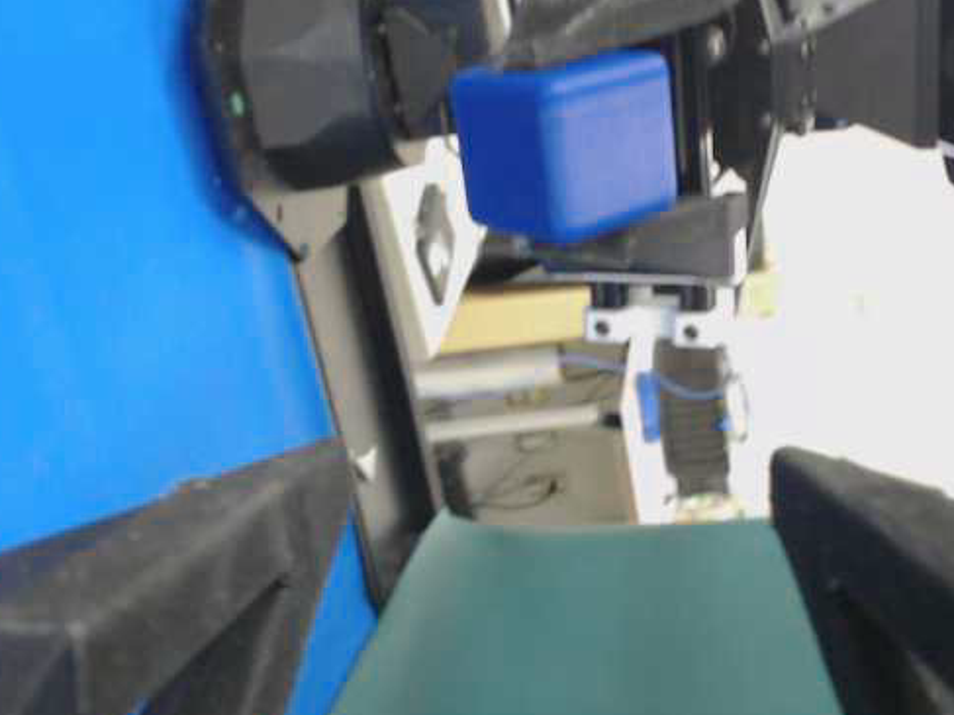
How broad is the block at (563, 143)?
Around 53mm
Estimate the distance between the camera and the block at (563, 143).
Around 293mm
